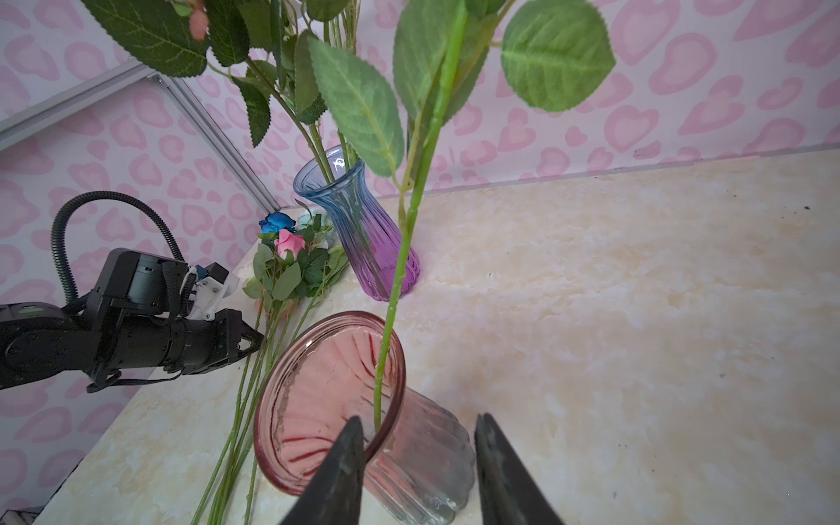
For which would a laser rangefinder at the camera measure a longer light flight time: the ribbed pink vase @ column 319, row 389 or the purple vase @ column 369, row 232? the purple vase
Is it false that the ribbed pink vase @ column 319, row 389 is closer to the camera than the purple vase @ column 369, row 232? no
